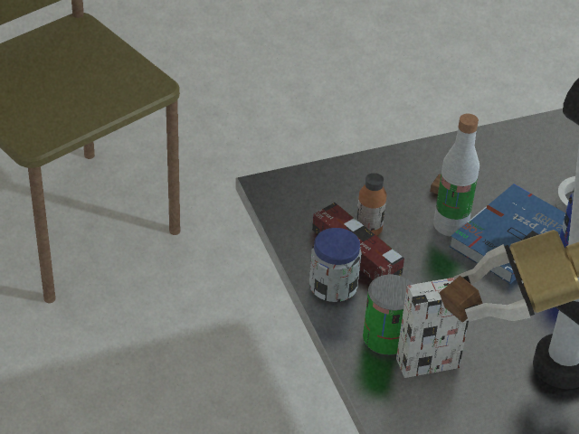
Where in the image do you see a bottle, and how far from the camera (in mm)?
(458,179), 2164 mm

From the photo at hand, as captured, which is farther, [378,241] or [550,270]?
[378,241]

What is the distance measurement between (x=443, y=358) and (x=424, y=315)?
11.6cm

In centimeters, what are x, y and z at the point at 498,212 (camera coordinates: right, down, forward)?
(35.5, -0.7, 226.2)

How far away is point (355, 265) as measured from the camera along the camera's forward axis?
2.085 metres

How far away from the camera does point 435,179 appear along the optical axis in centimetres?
233.0

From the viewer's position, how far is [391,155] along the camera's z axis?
240.1 cm

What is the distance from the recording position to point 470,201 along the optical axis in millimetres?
2209

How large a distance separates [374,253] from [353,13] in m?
2.120

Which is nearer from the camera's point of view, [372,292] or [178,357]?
[372,292]

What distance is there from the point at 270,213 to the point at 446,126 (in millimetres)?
1588

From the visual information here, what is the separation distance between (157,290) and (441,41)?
52.85 inches

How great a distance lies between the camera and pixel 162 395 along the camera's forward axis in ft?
9.890

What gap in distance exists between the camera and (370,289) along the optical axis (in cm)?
200.1

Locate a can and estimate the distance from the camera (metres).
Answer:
(384,313), 1.985 metres

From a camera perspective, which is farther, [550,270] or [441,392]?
[441,392]

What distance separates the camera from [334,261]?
2.064 metres

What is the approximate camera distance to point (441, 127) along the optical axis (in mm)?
3764

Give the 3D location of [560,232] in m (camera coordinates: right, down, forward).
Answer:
(0.457, 0.027, 2.242)
